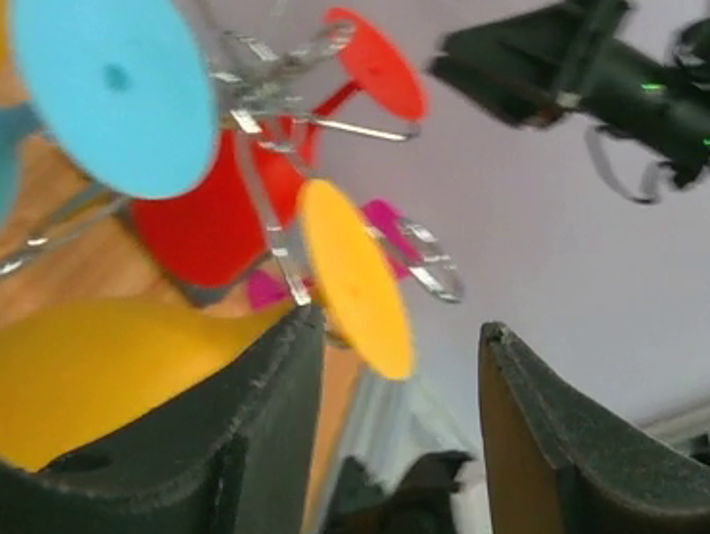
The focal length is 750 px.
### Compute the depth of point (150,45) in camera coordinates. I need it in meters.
0.230 m.

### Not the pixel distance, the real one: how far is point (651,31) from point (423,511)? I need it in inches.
19.8 in.

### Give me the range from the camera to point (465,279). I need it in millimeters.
917 mm.

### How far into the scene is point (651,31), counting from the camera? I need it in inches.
28.0 in.

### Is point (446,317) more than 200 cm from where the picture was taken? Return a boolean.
False

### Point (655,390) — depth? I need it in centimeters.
93.9 cm.

